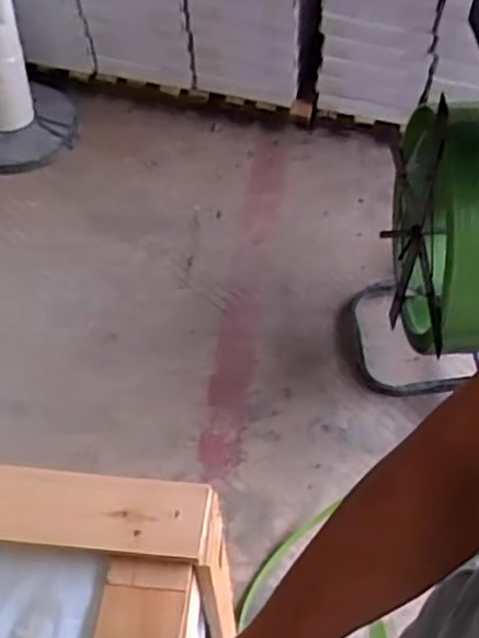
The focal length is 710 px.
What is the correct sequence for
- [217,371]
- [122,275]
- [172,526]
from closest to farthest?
[172,526] < [217,371] < [122,275]

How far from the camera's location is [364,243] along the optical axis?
218.3cm

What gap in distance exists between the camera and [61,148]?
2.334 meters

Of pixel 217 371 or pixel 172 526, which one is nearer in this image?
pixel 172 526

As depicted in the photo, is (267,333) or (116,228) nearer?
(267,333)

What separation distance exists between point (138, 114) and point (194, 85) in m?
0.213

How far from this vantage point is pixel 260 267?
6.970 feet

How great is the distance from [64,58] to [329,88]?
2.907 feet

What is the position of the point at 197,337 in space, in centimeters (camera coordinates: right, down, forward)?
(-11.1, 5.4, 190.3)

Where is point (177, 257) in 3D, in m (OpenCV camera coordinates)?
(-0.181, -0.172, 2.115)

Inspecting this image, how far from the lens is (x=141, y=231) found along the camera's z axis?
2.178 metres

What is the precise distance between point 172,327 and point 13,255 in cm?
52.2

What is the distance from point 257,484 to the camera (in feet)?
5.284

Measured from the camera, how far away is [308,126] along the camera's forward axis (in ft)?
8.197

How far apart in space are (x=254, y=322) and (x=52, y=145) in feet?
3.078

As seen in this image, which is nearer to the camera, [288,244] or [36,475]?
[36,475]

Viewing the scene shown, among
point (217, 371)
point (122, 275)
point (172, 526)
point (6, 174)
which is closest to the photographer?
point (172, 526)

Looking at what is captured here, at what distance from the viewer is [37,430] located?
5.705ft

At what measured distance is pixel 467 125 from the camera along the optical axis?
4.695 feet

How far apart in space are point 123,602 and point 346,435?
3.754 ft

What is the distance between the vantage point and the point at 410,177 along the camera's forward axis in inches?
67.36

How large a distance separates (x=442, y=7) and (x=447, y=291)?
1.122 m

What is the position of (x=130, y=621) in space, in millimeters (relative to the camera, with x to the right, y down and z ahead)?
(-101, 280, 624)
